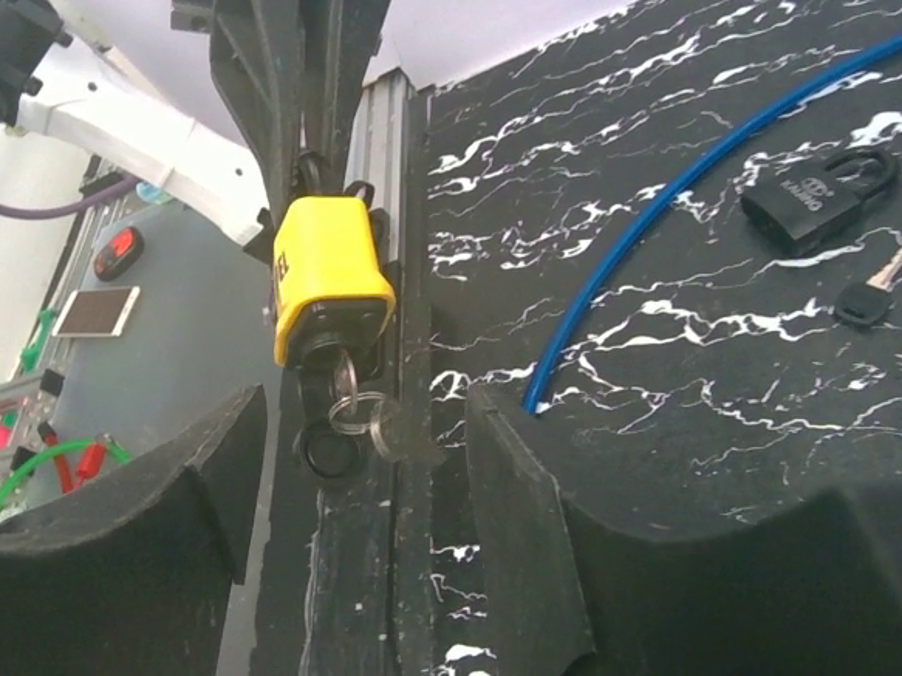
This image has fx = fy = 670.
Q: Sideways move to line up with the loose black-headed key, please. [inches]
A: 12.3 inches right, roughly.
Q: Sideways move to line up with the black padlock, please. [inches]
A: 11.8 inches right, roughly.
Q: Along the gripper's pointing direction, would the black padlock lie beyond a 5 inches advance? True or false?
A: true
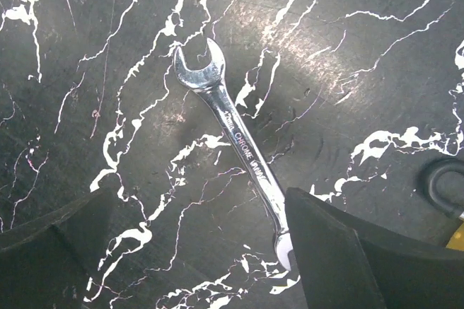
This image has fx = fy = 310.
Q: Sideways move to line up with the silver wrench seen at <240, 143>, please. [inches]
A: 1.4 inches right, roughly.
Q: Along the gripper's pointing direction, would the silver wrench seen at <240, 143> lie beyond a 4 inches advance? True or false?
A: false
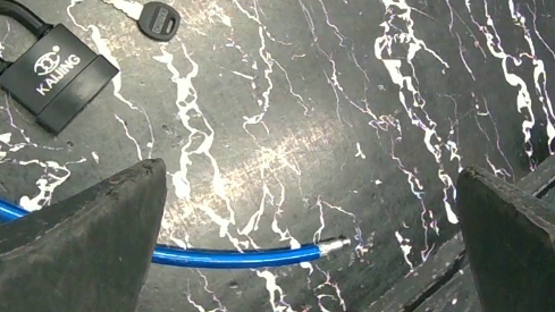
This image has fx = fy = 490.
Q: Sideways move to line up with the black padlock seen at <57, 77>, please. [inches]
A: 6.3 inches left, roughly.
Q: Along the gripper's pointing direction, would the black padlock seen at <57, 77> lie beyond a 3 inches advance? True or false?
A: true
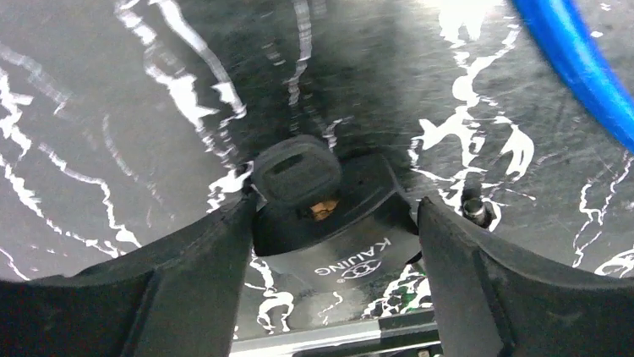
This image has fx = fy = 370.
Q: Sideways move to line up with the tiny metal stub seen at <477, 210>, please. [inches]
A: 2.5 inches right, roughly.
